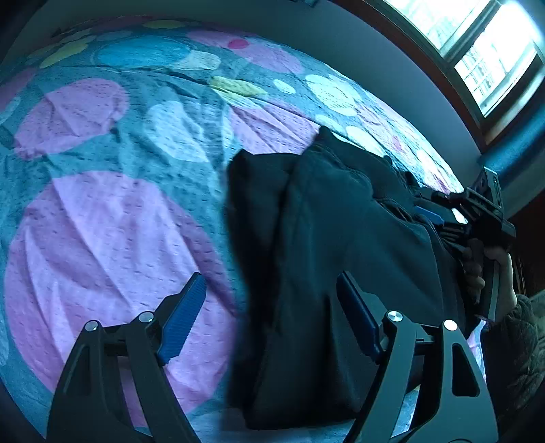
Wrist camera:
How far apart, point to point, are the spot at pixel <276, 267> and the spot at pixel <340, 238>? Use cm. ~5.9 cm.
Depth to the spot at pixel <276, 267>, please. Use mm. ~121 mm.
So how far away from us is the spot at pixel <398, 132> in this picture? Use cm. ~41.2 cm.
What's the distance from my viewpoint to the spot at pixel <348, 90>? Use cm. ~38.2 cm.
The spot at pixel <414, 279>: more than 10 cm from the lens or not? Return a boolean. True
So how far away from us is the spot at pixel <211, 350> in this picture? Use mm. ~98 mm.
